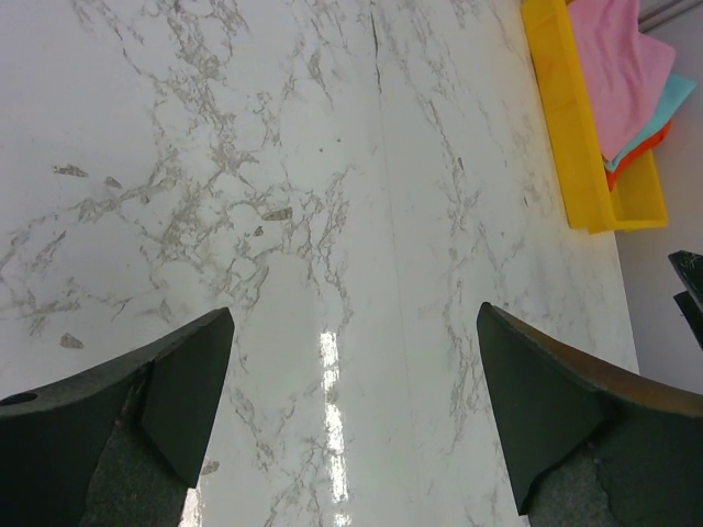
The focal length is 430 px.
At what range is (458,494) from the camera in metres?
0.374

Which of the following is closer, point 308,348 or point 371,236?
point 308,348

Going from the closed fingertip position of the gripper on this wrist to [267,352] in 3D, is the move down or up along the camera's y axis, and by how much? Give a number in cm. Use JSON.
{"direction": "down", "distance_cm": 3.9}

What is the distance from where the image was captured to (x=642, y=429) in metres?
0.063

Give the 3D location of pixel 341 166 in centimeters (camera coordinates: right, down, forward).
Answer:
(-1.4, -8.2, 35.5)

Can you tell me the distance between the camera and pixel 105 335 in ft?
0.748

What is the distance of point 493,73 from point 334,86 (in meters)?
0.282

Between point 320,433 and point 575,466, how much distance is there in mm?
239

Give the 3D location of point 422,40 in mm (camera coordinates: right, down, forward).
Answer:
(70, -243, 460)

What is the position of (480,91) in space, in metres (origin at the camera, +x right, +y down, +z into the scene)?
(0.148, -0.210, 0.517)

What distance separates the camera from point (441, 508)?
14.11 inches

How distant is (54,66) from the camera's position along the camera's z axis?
0.235 m

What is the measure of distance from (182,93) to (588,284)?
1.873 feet

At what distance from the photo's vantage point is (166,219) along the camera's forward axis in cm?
25.9

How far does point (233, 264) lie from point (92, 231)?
8.2cm

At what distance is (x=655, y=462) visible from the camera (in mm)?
61

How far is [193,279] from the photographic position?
263 mm

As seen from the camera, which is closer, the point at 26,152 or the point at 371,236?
the point at 26,152

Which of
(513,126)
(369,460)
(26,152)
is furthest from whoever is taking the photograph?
(513,126)

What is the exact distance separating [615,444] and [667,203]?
81.3 centimetres

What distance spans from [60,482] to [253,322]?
0.720ft

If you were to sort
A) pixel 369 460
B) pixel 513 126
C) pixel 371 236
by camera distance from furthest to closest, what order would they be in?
pixel 513 126 > pixel 371 236 > pixel 369 460

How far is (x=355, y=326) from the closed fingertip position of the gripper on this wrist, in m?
0.188

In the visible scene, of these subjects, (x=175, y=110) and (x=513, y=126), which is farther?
(x=513, y=126)

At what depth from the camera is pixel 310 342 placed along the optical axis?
30.7cm

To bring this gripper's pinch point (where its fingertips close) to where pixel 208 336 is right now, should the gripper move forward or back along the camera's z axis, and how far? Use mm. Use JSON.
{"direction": "back", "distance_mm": 25}

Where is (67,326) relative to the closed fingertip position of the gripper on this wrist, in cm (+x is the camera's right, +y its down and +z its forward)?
(-14.7, 1.3, 6.8)
